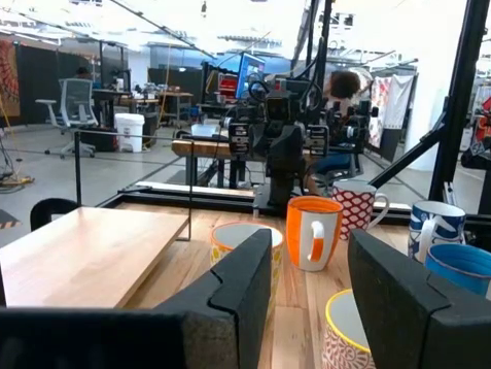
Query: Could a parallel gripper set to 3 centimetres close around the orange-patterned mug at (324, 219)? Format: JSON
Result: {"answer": false}
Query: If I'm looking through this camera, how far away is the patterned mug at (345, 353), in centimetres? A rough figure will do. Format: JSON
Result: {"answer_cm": 23}
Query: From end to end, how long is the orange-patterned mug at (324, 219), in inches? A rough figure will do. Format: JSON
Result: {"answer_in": 5}
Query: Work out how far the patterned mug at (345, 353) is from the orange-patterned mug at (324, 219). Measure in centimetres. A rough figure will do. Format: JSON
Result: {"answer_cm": 27}
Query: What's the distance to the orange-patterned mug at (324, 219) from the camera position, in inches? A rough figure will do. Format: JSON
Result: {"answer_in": 19}
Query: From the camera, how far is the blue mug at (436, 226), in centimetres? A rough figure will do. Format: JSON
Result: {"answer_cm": 52}
